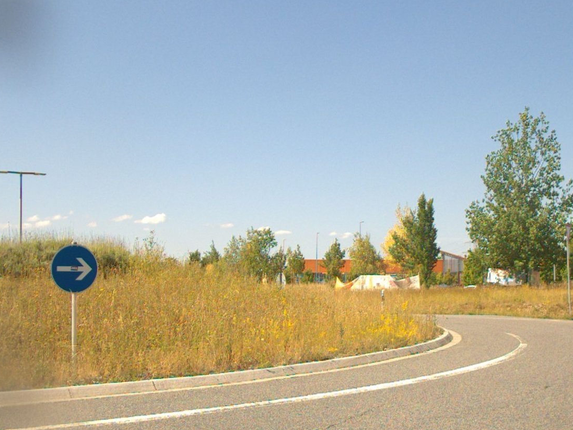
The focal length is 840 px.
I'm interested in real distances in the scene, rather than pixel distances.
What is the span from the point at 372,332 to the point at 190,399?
6051mm

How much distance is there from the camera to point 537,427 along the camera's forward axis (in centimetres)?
746

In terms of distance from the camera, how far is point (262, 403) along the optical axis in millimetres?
8819

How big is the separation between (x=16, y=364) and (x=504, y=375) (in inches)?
245

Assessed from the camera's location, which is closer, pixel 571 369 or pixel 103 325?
pixel 571 369

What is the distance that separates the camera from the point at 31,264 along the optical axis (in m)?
16.7

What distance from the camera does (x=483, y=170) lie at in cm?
5092

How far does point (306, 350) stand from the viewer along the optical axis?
12.2m

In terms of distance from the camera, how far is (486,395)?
9.27 m

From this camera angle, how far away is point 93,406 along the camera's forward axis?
28.5ft

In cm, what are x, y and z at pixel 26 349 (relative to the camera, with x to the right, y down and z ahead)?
(-305, 151, 995)

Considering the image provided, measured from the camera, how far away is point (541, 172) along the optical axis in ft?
161

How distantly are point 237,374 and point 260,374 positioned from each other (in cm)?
37

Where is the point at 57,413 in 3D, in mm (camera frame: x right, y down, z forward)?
(-2267, 1867, 8359)

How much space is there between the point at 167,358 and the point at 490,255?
41724 millimetres

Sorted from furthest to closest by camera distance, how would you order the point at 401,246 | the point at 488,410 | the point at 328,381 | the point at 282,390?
the point at 401,246 > the point at 328,381 > the point at 282,390 > the point at 488,410

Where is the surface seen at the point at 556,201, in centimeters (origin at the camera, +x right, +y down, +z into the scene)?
(1666, -81, 5167)

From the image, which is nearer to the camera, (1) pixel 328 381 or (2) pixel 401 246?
(1) pixel 328 381

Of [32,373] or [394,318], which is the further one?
[394,318]

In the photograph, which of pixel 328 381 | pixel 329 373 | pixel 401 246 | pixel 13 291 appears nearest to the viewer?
pixel 328 381

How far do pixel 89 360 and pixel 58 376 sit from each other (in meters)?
0.49

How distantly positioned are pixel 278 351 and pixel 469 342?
5.25m

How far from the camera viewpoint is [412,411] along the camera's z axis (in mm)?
8275
